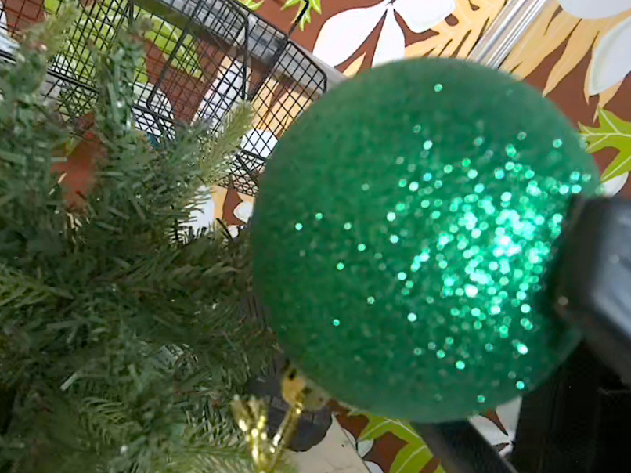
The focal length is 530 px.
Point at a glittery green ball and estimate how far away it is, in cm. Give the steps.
Location: (427, 175)
Endpoints: (253, 215), (555, 256)
Size in pixels = sqrt((555 - 253)^2 + (256 - 215)^2) = 305 px
Real size: about 4.3 cm
Distance = focal length * real size / size in pixels = 530 * 4.3 / 305 = 7.5 cm
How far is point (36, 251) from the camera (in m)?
0.180
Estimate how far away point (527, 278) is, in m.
0.068
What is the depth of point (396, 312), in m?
0.072
